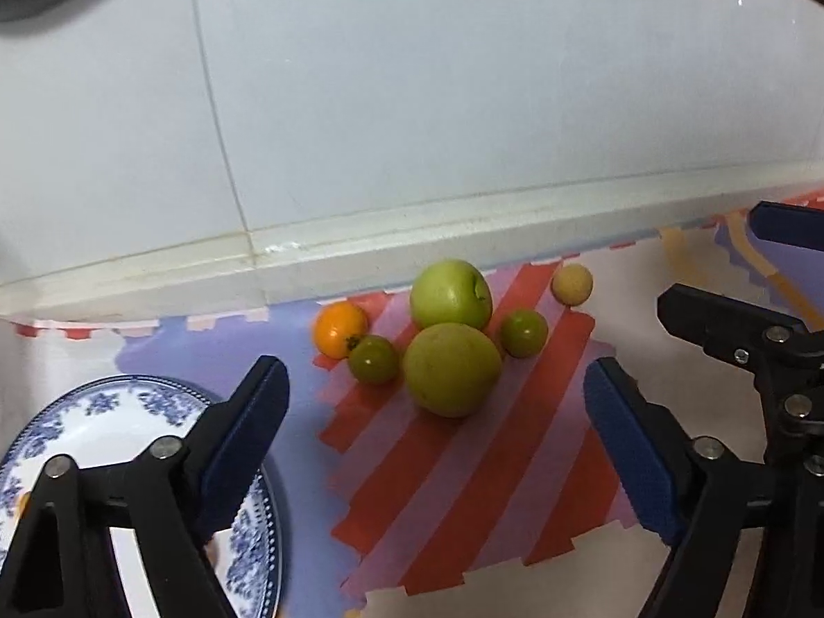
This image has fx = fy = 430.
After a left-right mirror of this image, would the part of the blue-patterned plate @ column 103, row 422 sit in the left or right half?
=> right
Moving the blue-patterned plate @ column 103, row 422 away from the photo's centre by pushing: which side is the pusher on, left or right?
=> right
